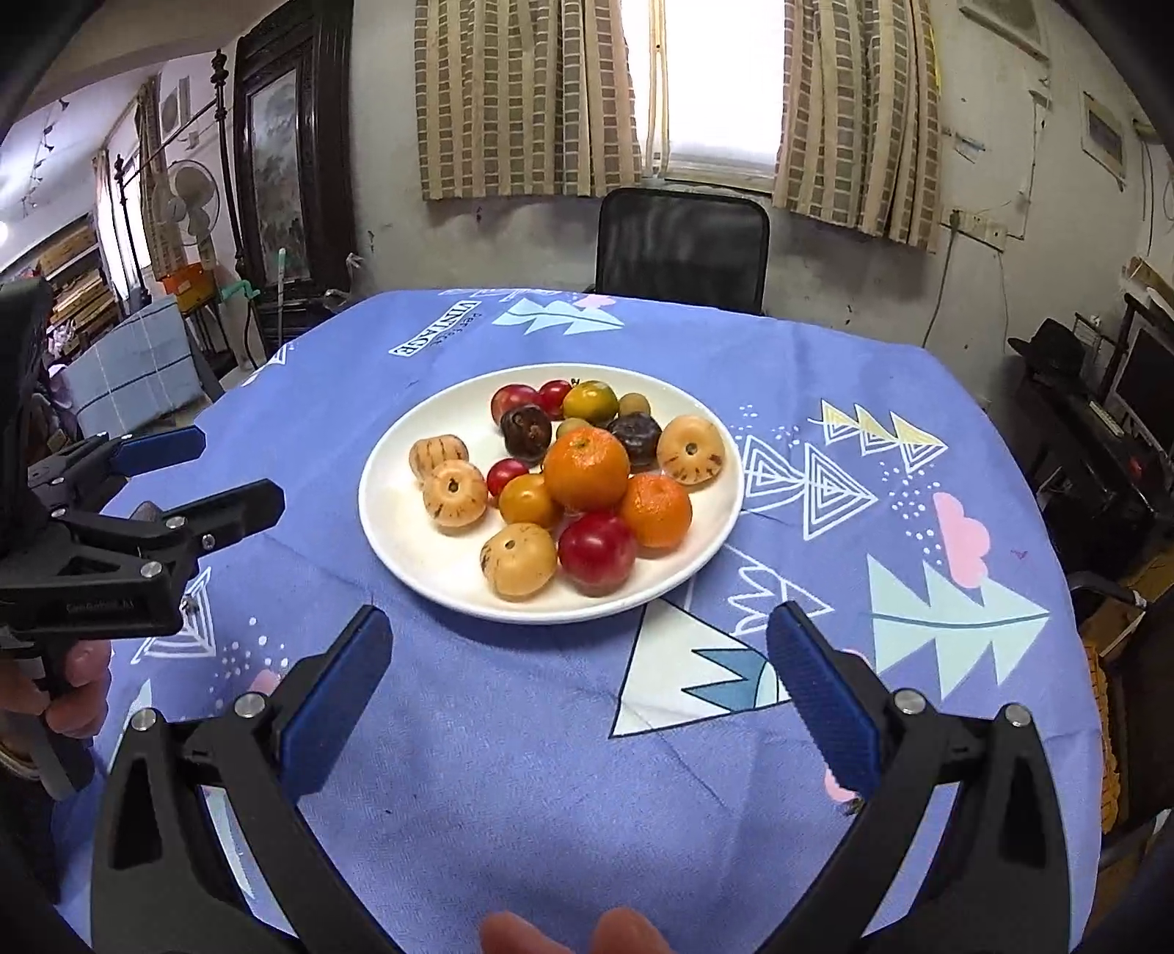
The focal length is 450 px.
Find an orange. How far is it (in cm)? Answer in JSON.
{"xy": [654, 508], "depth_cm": 24.7}
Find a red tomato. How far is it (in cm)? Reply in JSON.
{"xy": [596, 548], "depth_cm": 22.9}
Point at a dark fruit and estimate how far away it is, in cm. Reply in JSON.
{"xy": [523, 425], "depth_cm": 31.4}
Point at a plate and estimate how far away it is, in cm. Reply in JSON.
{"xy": [438, 564], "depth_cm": 26.0}
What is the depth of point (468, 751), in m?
0.18
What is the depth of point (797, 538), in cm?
27.6
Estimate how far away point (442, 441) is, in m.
0.29
